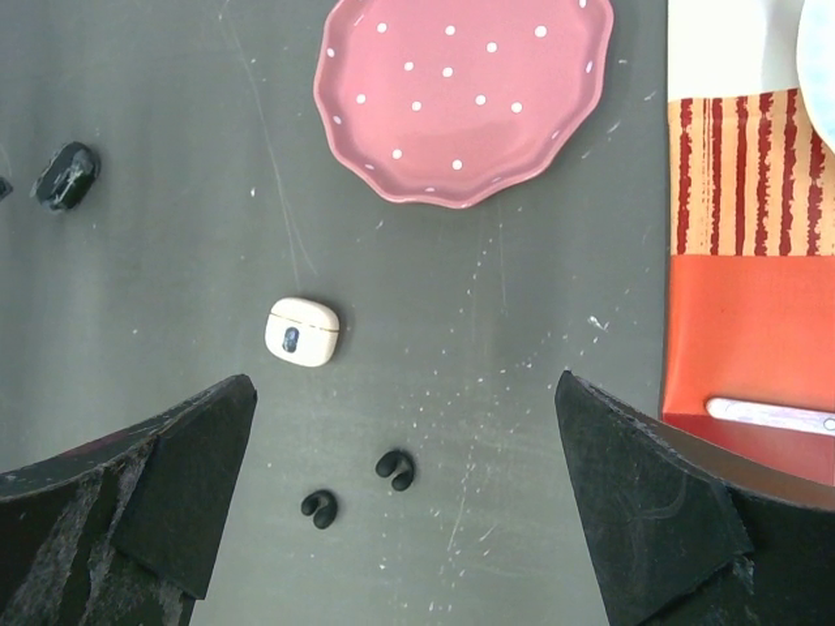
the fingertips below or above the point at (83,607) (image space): above
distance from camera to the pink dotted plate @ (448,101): 34.2 cm
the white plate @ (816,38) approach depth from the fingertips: 18.9 cm
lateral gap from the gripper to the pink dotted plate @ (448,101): 2.5 cm right
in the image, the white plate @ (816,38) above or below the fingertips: above
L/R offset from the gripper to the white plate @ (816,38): 20.4 cm right
